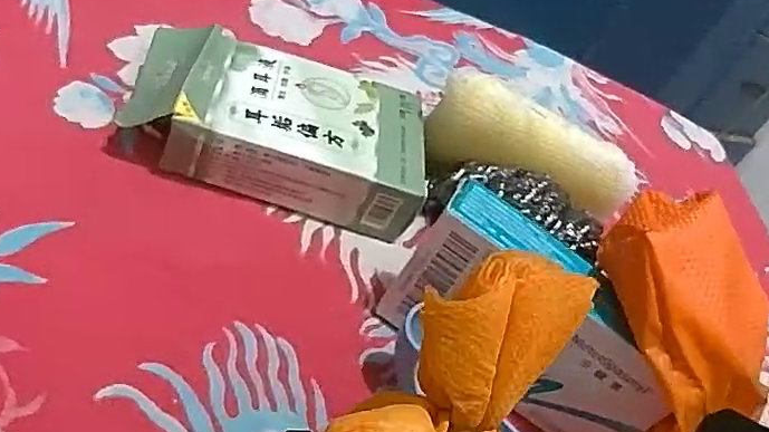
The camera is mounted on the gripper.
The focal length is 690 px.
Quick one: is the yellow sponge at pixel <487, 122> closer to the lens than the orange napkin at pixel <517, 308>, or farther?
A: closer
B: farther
B
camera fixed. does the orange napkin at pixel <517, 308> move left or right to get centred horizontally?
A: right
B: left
B
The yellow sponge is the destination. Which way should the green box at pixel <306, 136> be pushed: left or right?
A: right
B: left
A
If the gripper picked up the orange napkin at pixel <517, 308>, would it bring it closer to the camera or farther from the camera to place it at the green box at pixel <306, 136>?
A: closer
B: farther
B
